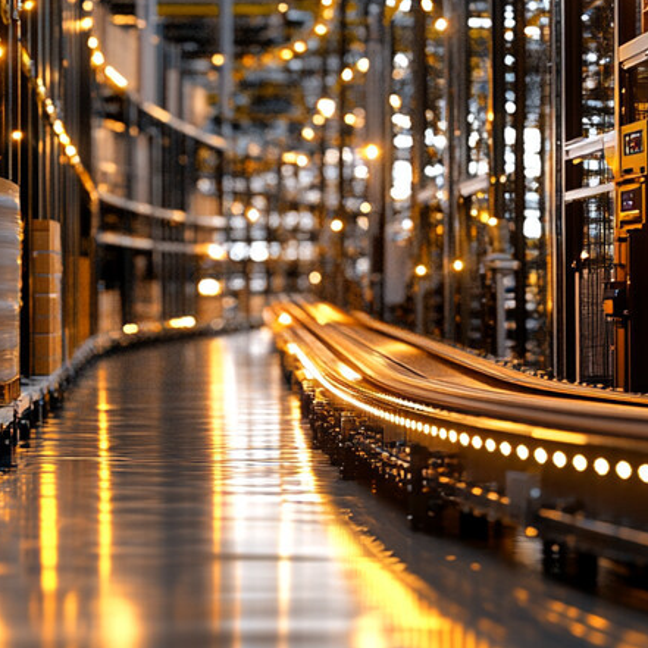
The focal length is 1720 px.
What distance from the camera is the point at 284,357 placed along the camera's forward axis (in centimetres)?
2770

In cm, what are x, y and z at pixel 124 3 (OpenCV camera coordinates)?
(-543, -870, 4664)

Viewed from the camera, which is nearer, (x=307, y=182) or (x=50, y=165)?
(x=50, y=165)

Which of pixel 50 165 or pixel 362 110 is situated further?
pixel 362 110

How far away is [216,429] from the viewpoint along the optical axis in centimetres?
1614

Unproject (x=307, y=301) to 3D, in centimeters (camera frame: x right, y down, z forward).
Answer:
(-37, -50, 3873)

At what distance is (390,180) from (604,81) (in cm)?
1742

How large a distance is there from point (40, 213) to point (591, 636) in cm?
1518

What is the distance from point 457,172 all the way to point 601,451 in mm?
18262

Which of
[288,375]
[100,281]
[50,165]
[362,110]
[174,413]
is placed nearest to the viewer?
[174,413]

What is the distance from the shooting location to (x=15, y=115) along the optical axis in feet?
54.5

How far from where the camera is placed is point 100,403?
2044 centimetres

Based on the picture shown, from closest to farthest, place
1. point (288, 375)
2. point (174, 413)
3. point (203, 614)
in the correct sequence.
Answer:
point (203, 614), point (174, 413), point (288, 375)

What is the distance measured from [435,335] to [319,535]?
19.6 meters

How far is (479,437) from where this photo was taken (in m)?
8.74

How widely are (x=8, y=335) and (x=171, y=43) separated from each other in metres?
40.6

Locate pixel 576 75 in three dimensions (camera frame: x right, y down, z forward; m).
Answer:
(2.66, -2.62, 18.35)

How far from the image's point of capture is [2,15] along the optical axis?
1617 cm

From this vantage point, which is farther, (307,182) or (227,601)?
(307,182)

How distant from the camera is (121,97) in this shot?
4026 cm

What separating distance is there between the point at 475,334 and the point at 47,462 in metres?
11.9

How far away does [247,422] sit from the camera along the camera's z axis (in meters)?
17.5

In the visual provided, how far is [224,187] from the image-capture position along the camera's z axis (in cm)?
5909
